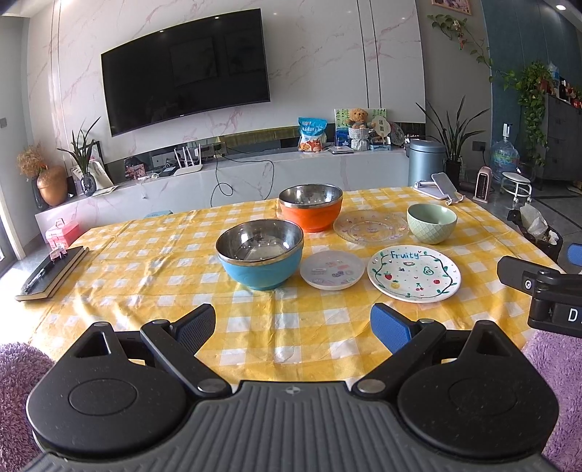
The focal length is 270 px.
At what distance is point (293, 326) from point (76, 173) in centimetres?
233.4

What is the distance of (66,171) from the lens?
5.578 feet

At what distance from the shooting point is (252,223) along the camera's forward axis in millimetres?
439

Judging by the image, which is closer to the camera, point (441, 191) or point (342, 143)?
point (441, 191)

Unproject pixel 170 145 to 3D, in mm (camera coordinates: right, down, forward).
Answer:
(-902, -720, 1777)

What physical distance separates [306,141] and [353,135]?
0.33 m

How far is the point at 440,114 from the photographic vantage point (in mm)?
1773

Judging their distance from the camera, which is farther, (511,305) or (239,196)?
(239,196)

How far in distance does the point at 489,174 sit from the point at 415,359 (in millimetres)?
2043

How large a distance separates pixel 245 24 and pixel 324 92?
0.74m

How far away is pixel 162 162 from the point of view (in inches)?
72.08

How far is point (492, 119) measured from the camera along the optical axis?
1778 millimetres

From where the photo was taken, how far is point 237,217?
65.1cm

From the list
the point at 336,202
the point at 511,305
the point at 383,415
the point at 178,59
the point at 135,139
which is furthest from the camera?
the point at 135,139

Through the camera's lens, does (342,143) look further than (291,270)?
Yes

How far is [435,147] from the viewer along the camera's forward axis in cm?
143.7

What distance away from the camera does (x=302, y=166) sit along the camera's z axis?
1.69 metres

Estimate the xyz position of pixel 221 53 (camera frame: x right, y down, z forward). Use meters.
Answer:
(-0.462, -1.238, 1.423)

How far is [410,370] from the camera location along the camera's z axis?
6.7 cm

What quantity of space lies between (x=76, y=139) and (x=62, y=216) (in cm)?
65.4

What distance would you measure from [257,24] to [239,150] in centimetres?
94.7

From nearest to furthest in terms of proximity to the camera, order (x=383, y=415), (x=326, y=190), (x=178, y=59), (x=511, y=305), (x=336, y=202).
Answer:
(x=383, y=415) → (x=511, y=305) → (x=336, y=202) → (x=326, y=190) → (x=178, y=59)

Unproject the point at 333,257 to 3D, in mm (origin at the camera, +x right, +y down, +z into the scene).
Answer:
(68, 25, 440)
